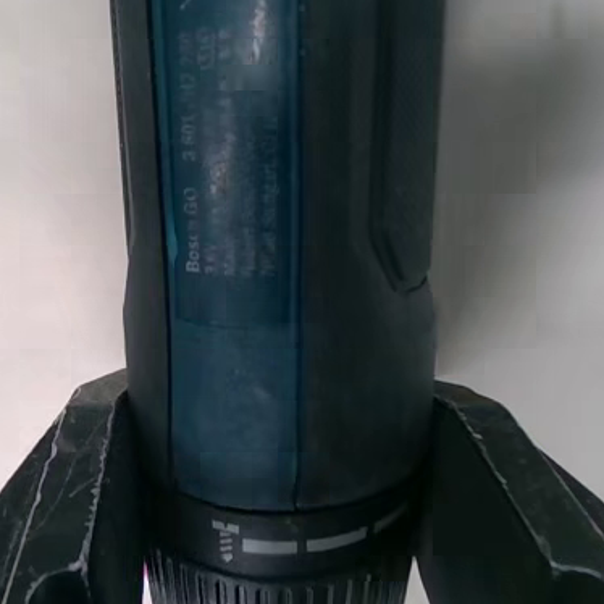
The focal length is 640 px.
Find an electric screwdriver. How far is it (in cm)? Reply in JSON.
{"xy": [278, 57], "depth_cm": 5.6}
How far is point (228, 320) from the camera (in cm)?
6.3
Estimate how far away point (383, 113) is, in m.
0.061
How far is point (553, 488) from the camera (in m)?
0.066
